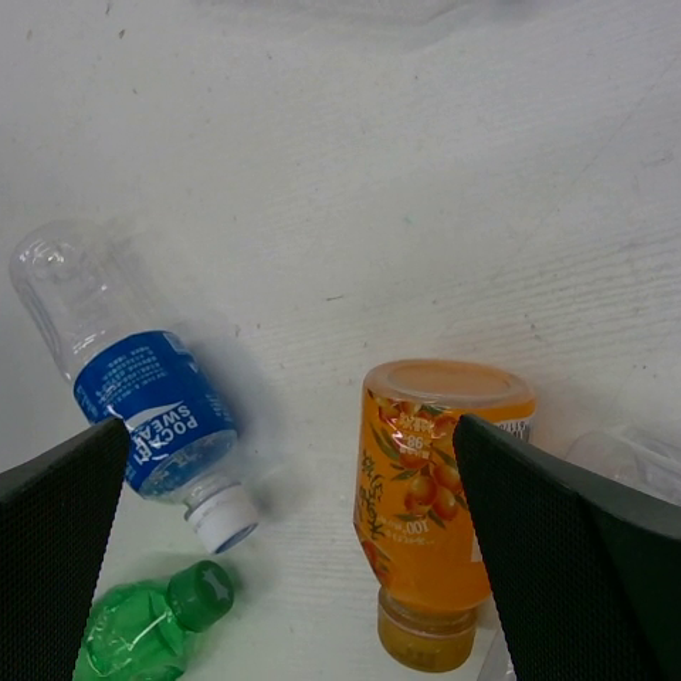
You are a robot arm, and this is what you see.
If the screen darkens row by row starting at the bottom, which of the green bottle at (145, 630) or the orange bottle at (434, 497) goes dark first?
The green bottle
Which way should a wrist camera swing, right or left, to re-center its view from the green bottle at (145, 630) to the orange bottle at (434, 497)?
Right
To check whether a tray fits between them, you run a ruler from the orange bottle at (434, 497) toward the blue-labelled bottle at (136, 399). Which way in the picture does it point, left or right?
Left
If the green bottle at (145, 630) must end up exactly halfway across the photo, which way does it travel, left or right?
Right
Suppose the wrist-camera picture is spun 180 degrees. Of the blue-labelled bottle at (136, 399) or the green bottle at (145, 630), which ends up closer to the image's bottom?
The blue-labelled bottle
Would pulling the blue-labelled bottle at (136, 399) to the right bring it closer to the centre of the photo?
Yes
